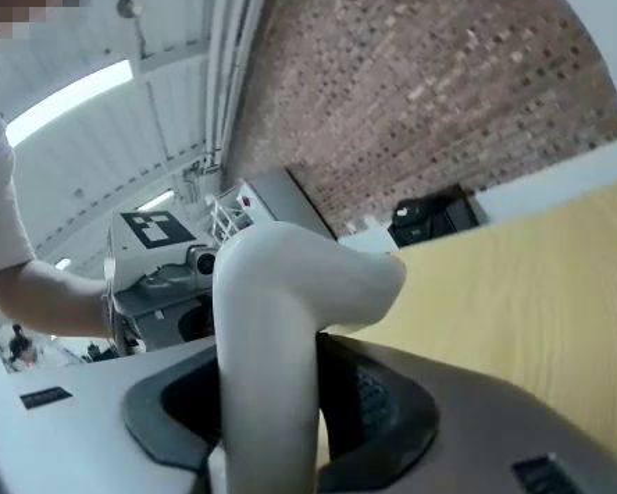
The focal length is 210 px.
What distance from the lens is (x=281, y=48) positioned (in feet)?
4.688

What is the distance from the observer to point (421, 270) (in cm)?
37.0

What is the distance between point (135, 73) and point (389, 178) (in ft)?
7.951

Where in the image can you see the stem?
[267,430]

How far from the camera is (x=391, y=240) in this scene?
204.1 cm

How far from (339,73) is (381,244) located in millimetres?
1624

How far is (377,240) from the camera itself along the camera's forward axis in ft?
7.188

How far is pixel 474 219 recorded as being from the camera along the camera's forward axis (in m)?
1.266

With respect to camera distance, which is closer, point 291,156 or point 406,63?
point 406,63

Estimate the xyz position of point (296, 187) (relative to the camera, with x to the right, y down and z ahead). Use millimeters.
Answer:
(-140, -748, 2565)

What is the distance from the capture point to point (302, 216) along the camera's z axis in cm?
252.7

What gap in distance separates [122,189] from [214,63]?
2552mm

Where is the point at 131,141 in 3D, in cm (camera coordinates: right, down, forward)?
(-227.0, -136.2, 195.6)

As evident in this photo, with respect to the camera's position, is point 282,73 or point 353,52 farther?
point 282,73

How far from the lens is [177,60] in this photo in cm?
131.0

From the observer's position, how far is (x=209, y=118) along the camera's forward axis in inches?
87.81

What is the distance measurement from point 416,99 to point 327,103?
76.7 centimetres

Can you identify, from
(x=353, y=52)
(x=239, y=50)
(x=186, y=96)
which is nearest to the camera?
(x=353, y=52)
